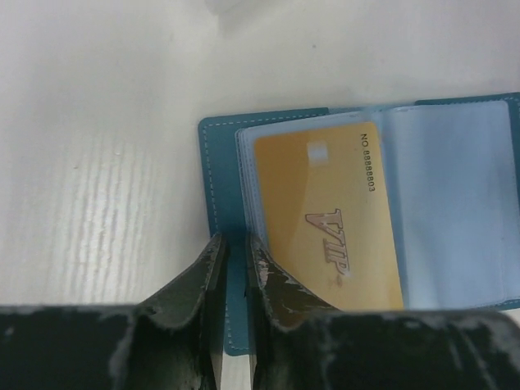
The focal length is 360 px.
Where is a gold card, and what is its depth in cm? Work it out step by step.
Position in the image: (320, 171)
Edges: (267, 232), (389, 214)
Size in the image = √((389 - 267)² + (232 - 214)²) = 123 px
True size ≈ 5.5 cm
Distance = focal length · true size / size in the image = 360 · 5.5 / 123 = 16.1 cm
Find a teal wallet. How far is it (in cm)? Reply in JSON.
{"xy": [465, 188], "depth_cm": 16.2}
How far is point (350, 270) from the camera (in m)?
0.151
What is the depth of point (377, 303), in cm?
15.4
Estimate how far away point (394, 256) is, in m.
0.156
